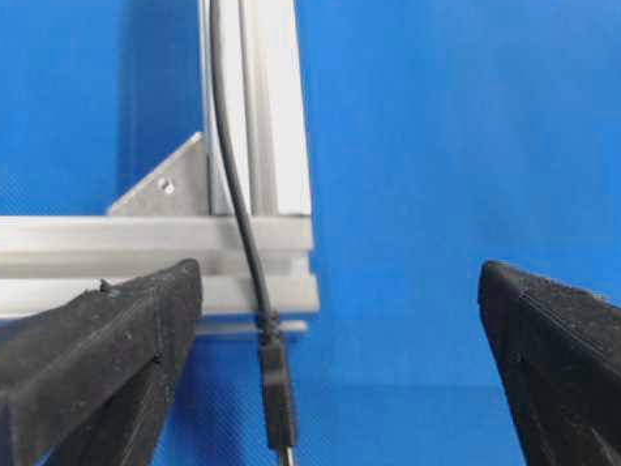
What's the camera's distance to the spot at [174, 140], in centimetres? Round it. Approx. 26 cm.
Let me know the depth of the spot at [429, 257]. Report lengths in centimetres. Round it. Approx. 26 cm.
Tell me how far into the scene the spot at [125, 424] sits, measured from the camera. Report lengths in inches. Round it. Approx. 5 in.
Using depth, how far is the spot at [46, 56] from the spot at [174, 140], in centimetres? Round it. Approx. 5 cm.
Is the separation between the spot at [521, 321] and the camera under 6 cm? No.
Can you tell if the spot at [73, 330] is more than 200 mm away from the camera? No.
